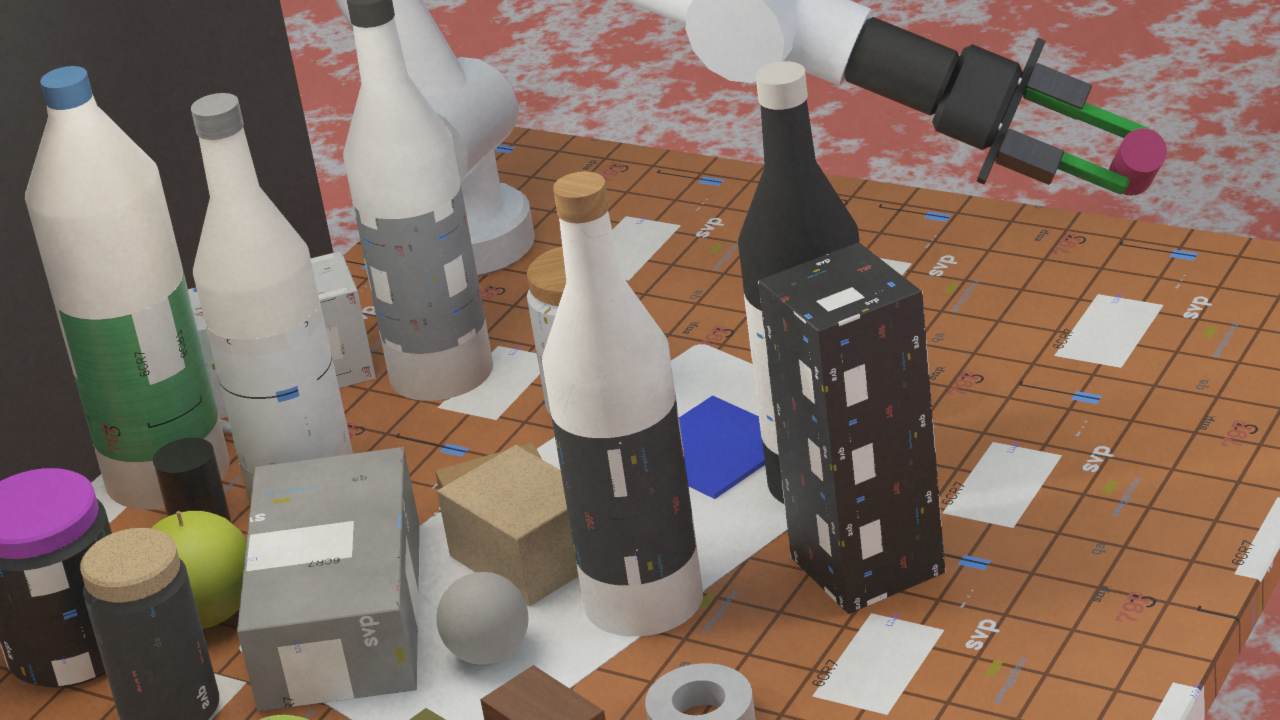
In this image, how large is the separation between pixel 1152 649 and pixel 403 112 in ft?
2.03

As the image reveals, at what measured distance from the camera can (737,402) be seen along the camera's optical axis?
1948 millimetres

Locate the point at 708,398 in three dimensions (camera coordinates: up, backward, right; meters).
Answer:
(-0.027, -1.949, 0.048)

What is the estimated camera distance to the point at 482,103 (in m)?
2.10

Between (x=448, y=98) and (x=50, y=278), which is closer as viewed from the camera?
(x=50, y=278)

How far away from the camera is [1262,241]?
80.37 inches

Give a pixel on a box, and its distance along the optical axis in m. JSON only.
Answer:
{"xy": [512, 523], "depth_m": 1.766}

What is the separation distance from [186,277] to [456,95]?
38.9 cm

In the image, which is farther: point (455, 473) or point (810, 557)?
point (455, 473)

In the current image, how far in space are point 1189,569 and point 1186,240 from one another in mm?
395

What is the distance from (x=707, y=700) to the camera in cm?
167.8

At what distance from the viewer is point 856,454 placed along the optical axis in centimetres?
168.0

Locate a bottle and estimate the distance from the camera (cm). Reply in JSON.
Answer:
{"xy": [412, 222], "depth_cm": 192.2}

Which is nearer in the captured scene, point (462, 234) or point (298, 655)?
point (298, 655)

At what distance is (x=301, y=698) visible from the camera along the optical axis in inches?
67.80

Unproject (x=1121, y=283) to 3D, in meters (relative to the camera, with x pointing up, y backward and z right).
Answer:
(0.055, -2.017, 0.346)

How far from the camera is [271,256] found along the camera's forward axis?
1.79m

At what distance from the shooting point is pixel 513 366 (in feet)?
6.64

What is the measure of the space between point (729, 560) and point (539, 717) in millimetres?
237
